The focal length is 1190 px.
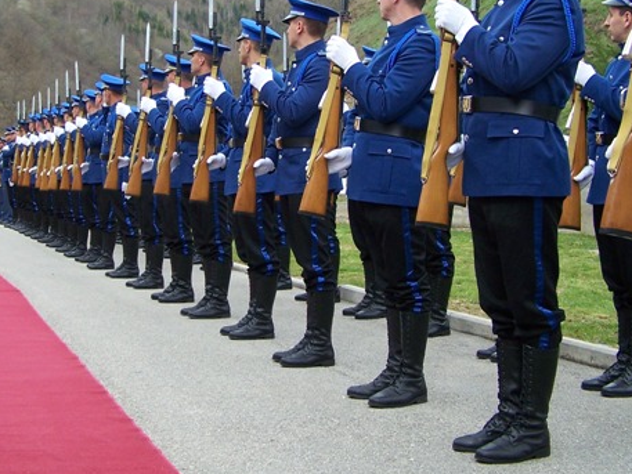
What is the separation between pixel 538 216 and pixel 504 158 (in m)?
0.28

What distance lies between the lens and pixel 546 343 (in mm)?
4955

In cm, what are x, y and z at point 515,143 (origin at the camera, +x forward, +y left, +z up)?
(494, -82, 39)

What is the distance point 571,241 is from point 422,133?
8869 millimetres

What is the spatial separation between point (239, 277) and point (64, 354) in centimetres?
598

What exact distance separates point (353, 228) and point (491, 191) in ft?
5.40

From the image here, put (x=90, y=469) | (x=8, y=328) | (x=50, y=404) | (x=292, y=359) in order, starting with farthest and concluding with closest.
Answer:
(x=8, y=328), (x=292, y=359), (x=50, y=404), (x=90, y=469)

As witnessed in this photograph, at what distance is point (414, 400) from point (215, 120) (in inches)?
158

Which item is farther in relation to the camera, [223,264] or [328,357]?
[223,264]

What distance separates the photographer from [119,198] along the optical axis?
43.1ft

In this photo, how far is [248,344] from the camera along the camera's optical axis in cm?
804

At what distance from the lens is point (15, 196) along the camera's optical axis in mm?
24368

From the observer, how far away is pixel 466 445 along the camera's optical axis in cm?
508

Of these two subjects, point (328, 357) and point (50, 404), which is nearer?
point (50, 404)

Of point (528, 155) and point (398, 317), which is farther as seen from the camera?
point (398, 317)

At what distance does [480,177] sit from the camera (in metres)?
5.01

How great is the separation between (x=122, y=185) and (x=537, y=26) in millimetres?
8477

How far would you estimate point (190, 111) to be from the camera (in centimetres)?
994

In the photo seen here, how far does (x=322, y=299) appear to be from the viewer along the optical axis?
7191mm

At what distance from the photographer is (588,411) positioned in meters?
5.93

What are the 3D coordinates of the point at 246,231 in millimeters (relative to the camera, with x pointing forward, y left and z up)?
(8309, 484, 39)

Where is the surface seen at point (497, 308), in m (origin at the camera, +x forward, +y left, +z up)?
(5.09, -0.76, -0.30)

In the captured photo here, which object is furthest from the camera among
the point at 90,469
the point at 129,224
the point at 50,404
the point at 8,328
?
the point at 129,224
